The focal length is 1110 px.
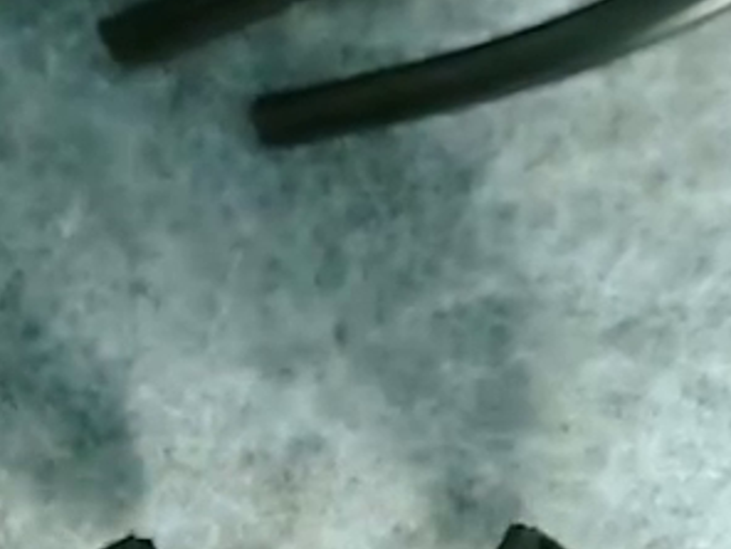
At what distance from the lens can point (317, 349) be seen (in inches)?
4.79

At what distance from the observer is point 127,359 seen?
0.120 m

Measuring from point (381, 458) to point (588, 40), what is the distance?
0.053 meters

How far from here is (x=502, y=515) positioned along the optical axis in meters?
0.130

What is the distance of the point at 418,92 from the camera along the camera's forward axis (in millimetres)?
105

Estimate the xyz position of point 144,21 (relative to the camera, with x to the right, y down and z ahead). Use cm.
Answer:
(-2.1, -2.4, 10.8)

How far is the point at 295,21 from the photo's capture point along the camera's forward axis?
11.1 cm

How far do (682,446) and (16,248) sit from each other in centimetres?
7.7

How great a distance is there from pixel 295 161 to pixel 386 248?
0.013 meters

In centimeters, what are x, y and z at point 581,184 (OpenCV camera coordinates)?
(2.2, -0.9, 11.9)

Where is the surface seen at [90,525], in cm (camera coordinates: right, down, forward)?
(-3.2, 2.9, 12.5)

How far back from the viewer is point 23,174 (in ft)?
0.368

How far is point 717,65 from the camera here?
4.60 inches

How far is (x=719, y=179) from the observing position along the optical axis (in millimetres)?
121

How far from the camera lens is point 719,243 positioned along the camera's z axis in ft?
0.403

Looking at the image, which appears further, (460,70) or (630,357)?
(630,357)

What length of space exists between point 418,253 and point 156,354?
3.0cm

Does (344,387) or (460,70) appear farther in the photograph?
(344,387)

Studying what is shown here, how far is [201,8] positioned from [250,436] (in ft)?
0.153
